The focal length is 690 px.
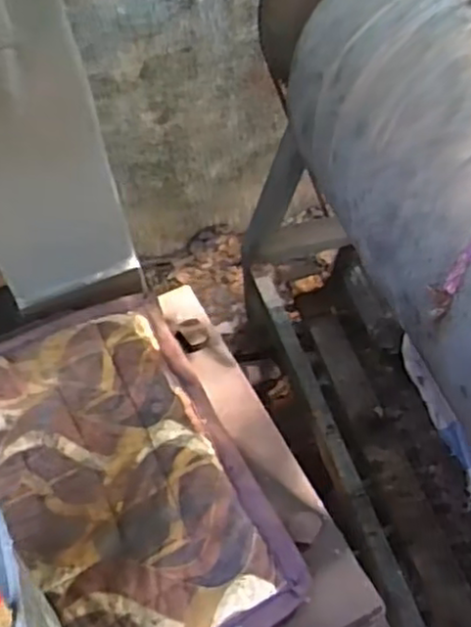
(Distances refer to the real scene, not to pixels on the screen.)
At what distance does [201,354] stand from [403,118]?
0.393 meters

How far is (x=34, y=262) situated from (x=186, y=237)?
1.296 meters

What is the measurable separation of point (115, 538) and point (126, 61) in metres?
1.312

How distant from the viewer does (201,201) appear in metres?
1.909

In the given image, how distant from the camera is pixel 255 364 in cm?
164.7

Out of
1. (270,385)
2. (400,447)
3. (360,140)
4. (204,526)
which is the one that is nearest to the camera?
(204,526)

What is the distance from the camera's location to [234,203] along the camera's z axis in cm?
193.9

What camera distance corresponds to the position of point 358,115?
0.913 meters

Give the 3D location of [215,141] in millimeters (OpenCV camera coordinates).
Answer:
(-44, -443, 1839)

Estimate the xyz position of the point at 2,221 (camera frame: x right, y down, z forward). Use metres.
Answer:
(-0.195, -0.076, 0.621)

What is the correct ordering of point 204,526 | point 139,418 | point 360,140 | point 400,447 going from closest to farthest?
point 204,526 → point 139,418 → point 360,140 → point 400,447

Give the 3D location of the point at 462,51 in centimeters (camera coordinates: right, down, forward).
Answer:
(26.9, -30.8, 80.7)

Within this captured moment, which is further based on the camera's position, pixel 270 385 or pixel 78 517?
pixel 270 385

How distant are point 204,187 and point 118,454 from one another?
1.386 metres

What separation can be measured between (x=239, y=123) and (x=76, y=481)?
1417 mm

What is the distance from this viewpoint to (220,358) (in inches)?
26.66

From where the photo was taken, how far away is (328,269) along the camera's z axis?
5.390 feet

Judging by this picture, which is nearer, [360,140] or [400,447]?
[360,140]

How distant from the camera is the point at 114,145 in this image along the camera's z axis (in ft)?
5.698

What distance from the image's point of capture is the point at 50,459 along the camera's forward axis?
57.7 cm

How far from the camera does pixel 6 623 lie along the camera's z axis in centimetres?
33.5

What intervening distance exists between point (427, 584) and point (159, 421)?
0.801 meters

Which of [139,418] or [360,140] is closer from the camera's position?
[139,418]
